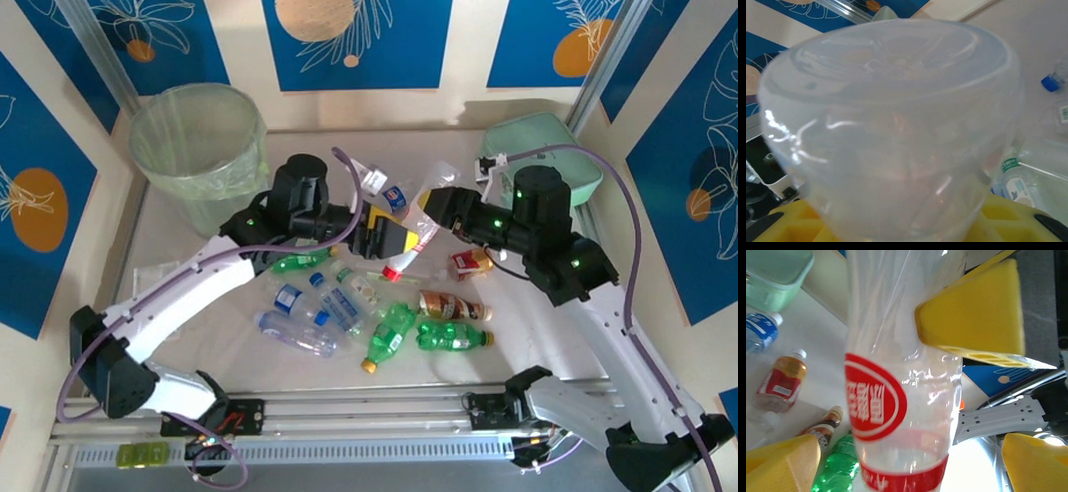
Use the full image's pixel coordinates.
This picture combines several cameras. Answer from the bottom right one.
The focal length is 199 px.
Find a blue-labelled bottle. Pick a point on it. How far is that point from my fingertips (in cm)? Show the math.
Where the fingertips would meet: at (910, 444), depth ~ 9.4 cm
Blue-labelled bottle: at (758, 333), depth ~ 35.1 cm
Ahead = object depth - fingertip depth = 35.1 - 9.4 = 25.7 cm
Right of the fingertips ~ -26.8 cm
Down from the fingertips ~ -10.2 cm
Distance = sqrt(ahead**2 + right**2 + down**2) = sqrt(25.7**2 + (-26.8)**2 + (-10.2)**2) = 38.5 cm
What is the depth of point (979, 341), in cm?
7.1
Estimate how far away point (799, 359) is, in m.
0.385
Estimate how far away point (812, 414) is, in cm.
40.3
